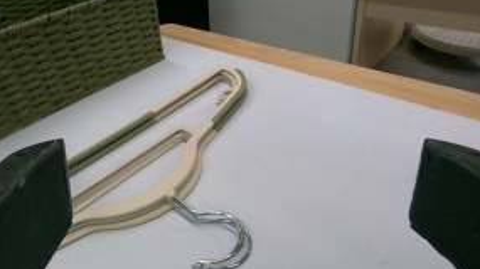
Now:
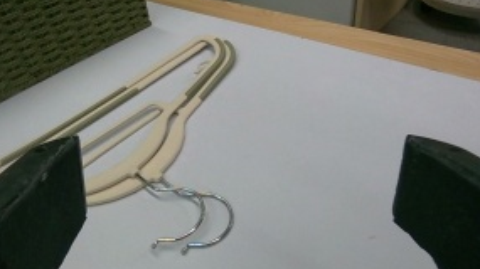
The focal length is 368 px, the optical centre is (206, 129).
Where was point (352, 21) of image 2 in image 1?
[349, 57]
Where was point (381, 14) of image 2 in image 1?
[376, 51]
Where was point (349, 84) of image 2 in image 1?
[355, 120]
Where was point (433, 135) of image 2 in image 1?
hidden
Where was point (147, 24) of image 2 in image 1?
[161, 58]
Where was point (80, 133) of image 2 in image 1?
[101, 160]
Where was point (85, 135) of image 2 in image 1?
[106, 162]
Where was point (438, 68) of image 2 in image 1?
[437, 106]
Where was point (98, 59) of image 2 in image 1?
[115, 90]
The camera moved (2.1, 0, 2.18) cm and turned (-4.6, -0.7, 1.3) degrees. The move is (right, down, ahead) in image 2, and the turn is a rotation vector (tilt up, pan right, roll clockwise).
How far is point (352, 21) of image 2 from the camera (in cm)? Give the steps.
Same point in image 1: (349, 57)
Lens distortion: small
Corrected for the turn = (349, 57) rotated by (4.6, 0.7, -1.3) degrees = (355, 22)
Shift in x = 355 - 352 = 3 px, too small to triangulate
Depth ≈ 148.2 cm
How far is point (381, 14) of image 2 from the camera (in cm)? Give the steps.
Same point in image 1: (376, 51)
Lens distortion: small
Corrected for the turn = (376, 51) rotated by (4.6, 0.7, -1.3) degrees = (383, 15)
Shift in x = 383 - 381 = 2 px, too small to triangulate
Depth ≈ 161.2 cm
